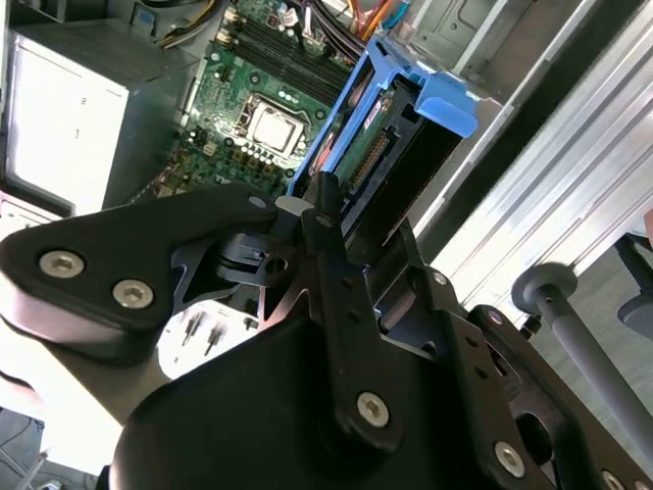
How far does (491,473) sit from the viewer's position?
0.213 feet

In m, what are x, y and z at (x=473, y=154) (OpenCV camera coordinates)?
(0.103, -0.061, 0.279)

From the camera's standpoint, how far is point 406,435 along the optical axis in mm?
71

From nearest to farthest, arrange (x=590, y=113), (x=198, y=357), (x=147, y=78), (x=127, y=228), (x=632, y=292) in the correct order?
1. (x=127, y=228)
2. (x=147, y=78)
3. (x=590, y=113)
4. (x=198, y=357)
5. (x=632, y=292)

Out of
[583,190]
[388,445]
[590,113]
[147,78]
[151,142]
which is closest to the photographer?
[388,445]

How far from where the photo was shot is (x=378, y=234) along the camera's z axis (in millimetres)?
143

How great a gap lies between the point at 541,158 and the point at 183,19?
1.318ft

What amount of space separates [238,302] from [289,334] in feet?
0.989

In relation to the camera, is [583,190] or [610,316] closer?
[583,190]

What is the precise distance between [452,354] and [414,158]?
0.067 m

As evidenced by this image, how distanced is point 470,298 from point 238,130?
0.371 meters

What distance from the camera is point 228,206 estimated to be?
0.104 m

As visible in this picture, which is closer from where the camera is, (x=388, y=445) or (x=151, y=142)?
(x=388, y=445)

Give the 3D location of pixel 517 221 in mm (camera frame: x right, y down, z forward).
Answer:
(233, -26, 486)

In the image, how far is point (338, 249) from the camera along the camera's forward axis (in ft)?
0.345

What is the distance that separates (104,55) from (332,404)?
0.343 metres

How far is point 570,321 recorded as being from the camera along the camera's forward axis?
472mm

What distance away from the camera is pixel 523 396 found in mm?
102

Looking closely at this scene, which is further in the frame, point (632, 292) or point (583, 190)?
point (632, 292)

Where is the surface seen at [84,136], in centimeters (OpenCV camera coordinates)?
(-18.2, -8.0, 30.2)

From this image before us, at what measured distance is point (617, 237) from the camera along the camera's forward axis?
48.9cm

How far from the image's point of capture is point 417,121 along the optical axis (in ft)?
0.419

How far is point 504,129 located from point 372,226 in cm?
17.4
